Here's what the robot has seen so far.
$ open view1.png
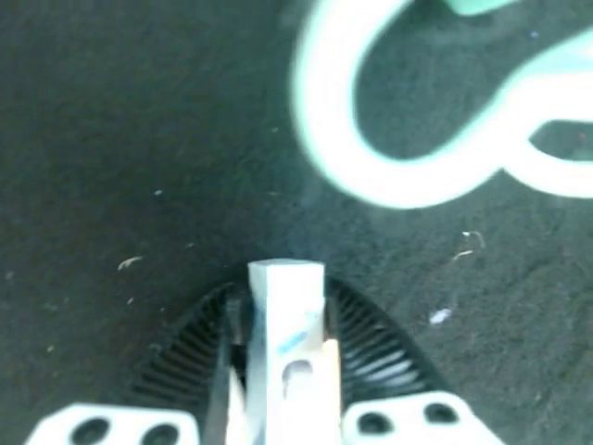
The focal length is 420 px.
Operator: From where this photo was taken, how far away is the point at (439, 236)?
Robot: around 5.9 in
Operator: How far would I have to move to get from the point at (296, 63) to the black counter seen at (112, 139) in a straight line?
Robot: around 2.4 in
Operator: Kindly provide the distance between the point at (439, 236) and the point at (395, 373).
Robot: around 2.9 in
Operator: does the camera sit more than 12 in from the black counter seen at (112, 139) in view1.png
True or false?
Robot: false
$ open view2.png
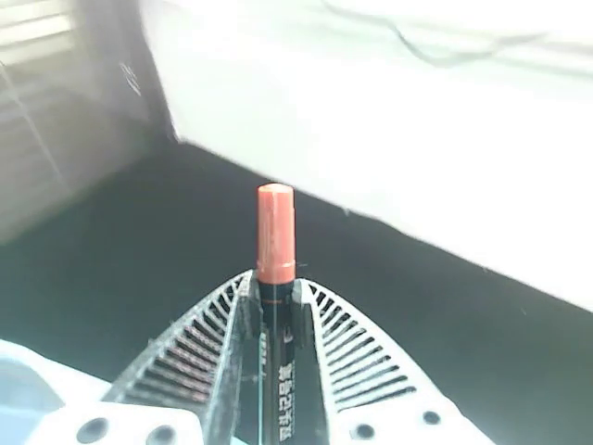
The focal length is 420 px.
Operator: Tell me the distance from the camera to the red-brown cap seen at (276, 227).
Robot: around 5.0 in
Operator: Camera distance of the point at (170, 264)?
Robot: around 22.1 in
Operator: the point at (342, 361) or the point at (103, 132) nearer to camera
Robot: the point at (342, 361)
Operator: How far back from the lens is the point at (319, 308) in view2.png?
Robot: around 4.4 in
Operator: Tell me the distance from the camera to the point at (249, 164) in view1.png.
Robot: around 5.3 in
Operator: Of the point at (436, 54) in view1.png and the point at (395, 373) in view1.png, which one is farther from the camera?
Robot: the point at (436, 54) in view1.png
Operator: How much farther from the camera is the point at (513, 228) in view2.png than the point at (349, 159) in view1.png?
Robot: 11.4 in
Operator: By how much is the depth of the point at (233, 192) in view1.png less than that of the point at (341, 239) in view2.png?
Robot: 16.8 in
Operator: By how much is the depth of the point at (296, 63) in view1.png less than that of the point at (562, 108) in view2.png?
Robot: 7.5 in
